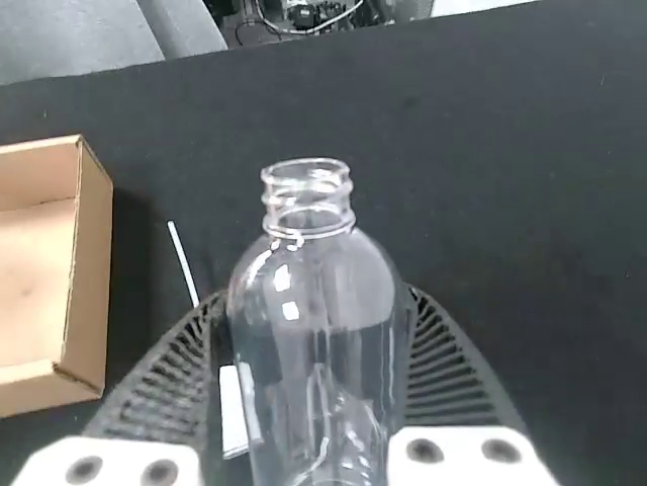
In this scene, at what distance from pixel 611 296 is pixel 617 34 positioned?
236mm

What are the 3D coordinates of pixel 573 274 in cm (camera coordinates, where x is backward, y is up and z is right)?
(-26.8, -2.2, 14.8)

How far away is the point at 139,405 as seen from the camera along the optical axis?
8.7 cm

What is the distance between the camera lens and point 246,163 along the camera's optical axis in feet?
1.103

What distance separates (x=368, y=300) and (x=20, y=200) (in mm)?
318

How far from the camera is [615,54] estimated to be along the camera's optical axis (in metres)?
0.358

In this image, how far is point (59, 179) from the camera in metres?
0.318

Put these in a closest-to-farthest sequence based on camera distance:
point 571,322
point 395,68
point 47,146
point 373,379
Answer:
point 373,379, point 571,322, point 47,146, point 395,68

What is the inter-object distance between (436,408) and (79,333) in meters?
0.211

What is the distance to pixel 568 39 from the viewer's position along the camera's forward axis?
1.214ft

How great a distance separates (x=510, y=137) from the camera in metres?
0.325

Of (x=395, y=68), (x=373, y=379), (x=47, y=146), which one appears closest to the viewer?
(x=373, y=379)

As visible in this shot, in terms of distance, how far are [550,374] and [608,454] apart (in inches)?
1.69

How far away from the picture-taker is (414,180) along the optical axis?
1.028 ft

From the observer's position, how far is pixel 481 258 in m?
0.279

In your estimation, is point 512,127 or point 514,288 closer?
point 514,288

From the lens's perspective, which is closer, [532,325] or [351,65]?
[532,325]

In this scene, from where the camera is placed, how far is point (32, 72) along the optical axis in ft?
1.656

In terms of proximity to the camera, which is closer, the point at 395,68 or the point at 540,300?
the point at 540,300

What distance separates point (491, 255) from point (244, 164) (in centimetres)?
18.1

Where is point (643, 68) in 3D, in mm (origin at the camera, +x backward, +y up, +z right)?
(-348, 128, 247)

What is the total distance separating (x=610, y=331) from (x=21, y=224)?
0.382 m

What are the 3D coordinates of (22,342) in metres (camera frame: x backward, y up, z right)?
(-0.281, -0.064, -0.180)
